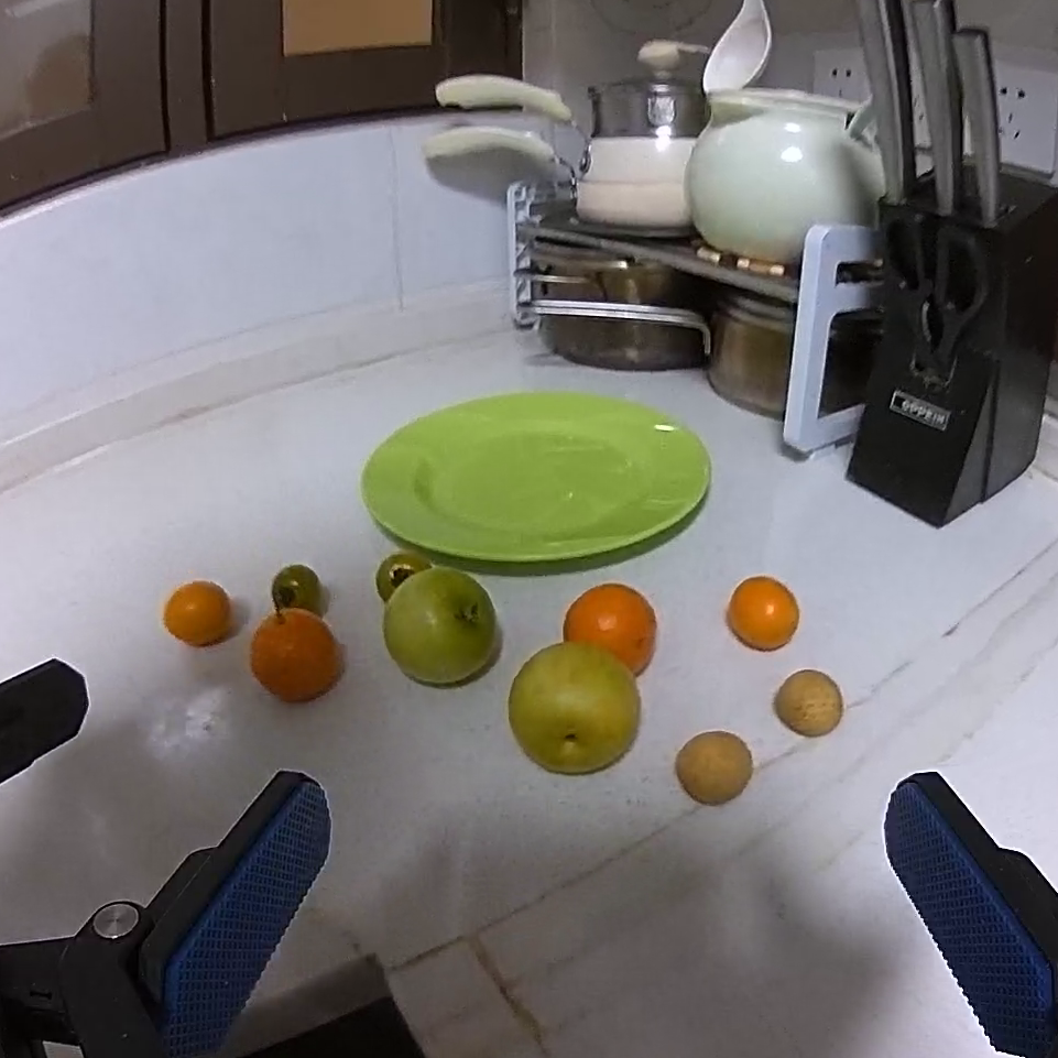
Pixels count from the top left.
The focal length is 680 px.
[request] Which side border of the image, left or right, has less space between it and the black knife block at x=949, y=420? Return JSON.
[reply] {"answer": "right"}
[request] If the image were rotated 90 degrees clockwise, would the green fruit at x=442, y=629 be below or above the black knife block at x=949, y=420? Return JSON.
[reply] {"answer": "above"}
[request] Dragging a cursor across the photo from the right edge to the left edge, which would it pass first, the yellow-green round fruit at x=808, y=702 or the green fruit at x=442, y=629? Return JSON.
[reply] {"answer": "the yellow-green round fruit"}
